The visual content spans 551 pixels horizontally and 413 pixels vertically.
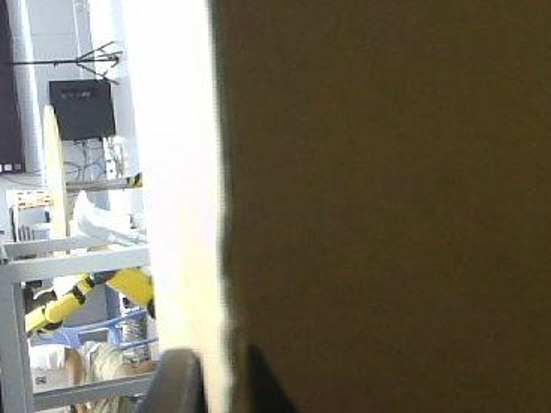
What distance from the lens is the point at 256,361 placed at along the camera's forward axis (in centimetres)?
10.6

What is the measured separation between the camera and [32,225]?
1.77m

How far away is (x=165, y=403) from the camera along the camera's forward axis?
0.10 m

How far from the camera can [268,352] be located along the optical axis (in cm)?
10.9

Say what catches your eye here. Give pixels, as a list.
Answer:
- board (452, 184)

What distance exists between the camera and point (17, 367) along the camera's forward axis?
1.04 m

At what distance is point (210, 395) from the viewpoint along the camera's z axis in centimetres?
10.1

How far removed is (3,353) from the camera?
1.03 meters

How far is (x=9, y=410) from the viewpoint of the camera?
1.04 m
